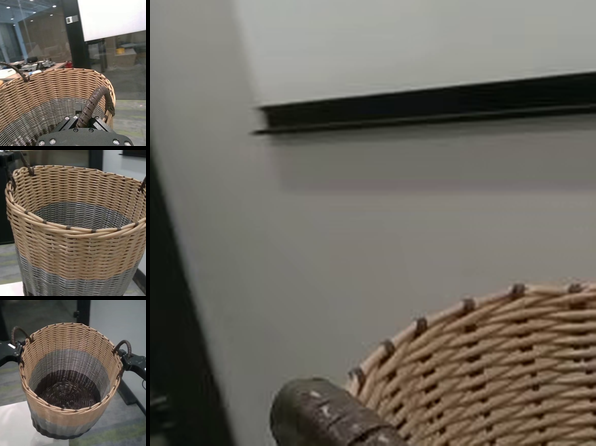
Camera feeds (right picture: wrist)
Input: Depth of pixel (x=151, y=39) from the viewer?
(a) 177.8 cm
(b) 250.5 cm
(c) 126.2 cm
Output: (a)
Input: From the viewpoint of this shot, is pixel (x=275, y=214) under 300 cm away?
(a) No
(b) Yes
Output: (b)
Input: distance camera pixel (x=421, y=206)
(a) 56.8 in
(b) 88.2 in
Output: (a)
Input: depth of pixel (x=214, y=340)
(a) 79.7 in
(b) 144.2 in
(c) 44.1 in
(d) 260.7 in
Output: (a)
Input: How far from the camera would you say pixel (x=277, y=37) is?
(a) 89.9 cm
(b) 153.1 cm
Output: (b)
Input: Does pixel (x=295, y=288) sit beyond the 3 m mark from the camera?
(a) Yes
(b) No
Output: (b)
